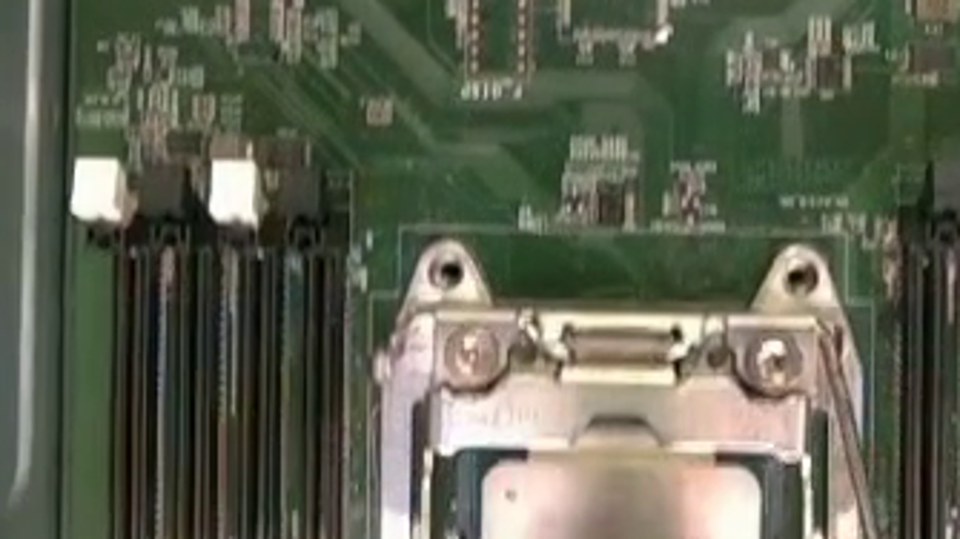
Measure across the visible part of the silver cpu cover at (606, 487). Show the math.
Physical size ≈ 7.3 cm
Endpoints: (383, 484), (853, 492)
Apparent size = √((853 − 383)² + (492 − 484)²) = 470 px
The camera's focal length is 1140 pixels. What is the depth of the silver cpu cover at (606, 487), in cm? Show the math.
Distance from the camera = focal length × physical size ÷ apparent size = 1140 × 7.3 ÷ 470 = 17.7 cm
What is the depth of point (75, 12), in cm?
18.4
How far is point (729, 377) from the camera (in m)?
0.174
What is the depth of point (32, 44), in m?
0.178
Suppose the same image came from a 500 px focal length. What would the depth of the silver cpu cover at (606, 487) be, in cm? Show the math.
Distance from the camera = focal length × physical size ÷ apparent size = 500 × 7.3 ÷ 470 = 7.8 cm
